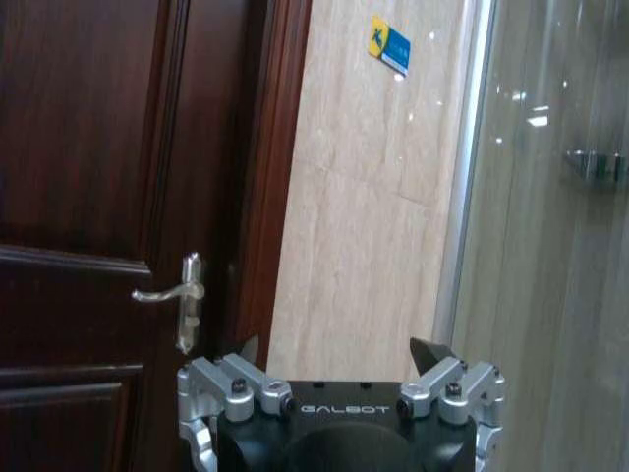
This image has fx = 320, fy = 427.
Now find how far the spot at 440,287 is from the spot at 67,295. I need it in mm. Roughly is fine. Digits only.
777

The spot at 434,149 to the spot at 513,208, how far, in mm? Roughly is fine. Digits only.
211

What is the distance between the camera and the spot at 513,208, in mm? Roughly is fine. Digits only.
762

